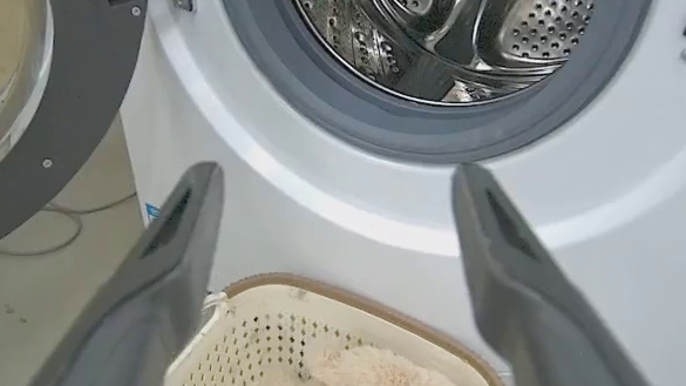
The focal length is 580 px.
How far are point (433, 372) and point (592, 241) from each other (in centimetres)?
19.2

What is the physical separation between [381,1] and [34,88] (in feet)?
1.833

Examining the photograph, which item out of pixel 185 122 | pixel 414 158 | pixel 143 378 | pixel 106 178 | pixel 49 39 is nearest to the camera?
pixel 143 378

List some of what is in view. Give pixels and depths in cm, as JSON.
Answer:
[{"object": "washing machine door", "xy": [93, 25], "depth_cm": 45.6}, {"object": "cream perforated basket", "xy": [210, 352], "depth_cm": 57.2}]

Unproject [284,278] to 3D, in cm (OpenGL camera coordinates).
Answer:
(-6.1, -8.9, -60.6)

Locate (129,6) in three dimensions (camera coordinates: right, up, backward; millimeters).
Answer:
(-181, 158, -472)

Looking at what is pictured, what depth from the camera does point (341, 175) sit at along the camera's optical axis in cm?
54.3

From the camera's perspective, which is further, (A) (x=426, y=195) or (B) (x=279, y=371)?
(B) (x=279, y=371)

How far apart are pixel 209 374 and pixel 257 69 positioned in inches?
12.08

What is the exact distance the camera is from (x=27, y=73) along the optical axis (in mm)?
380

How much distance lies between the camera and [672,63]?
0.356 metres

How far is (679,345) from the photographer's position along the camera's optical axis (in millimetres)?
447

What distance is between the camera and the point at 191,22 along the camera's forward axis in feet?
1.743

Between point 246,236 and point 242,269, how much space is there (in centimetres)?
5.8

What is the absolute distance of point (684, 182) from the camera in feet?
1.243

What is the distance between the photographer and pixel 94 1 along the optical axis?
44.8 centimetres

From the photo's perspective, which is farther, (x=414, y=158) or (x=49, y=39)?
(x=414, y=158)

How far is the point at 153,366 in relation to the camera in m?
0.078
